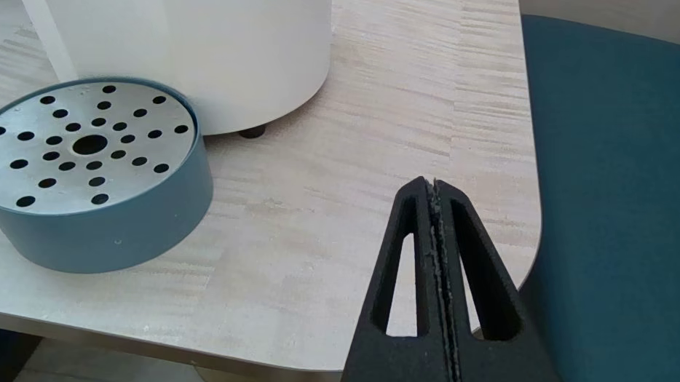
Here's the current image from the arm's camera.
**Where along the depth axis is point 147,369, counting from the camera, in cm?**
103.3

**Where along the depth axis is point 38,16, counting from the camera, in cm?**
29.4

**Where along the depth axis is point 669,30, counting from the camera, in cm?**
112.6

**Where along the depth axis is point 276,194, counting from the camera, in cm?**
31.4

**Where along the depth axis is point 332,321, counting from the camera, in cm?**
24.5

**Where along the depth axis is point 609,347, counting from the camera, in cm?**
52.1

